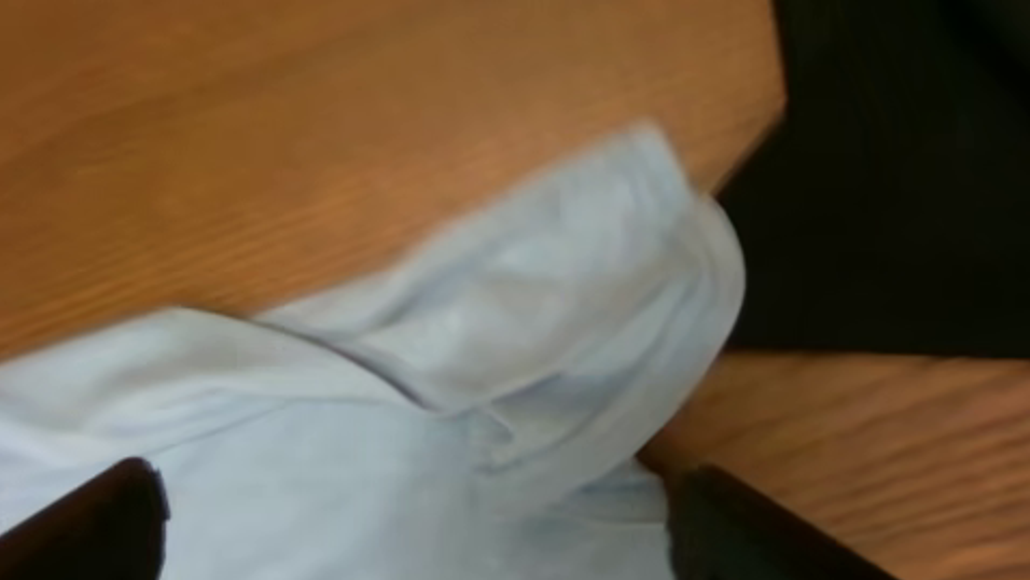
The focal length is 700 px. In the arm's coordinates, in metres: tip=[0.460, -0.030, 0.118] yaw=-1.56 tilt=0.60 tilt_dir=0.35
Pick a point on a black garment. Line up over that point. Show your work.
Black garment: at (919, 201)
Going straight down, the gripper lands at: (510, 408)
Offset right in the picture ≈ 0.115 m
Offset up in the picture ≈ 0.060 m
Picture right, in the arm's axes = (cos(yaw), sin(yaw)) = (cos(-1.56), sin(-1.56)) = (0.011, -1.000)
Picture up, in the arm's axes = (-sin(yaw), cos(yaw)) = (1.000, 0.011)
Move = offset right × picture right + offset up × picture up = 0.115 × (0.011, -1.000) + 0.060 × (1.000, 0.011) = (0.061, -0.114) m
Goal = tip + move = (0.460, -0.030) + (0.061, -0.114) = (0.521, -0.144) m
Distance to move = √(0.061² + (-0.114)²) = 0.129 m
Lined up before the move (within 0.02 m)? 0.129 ≥ 0.02, so no
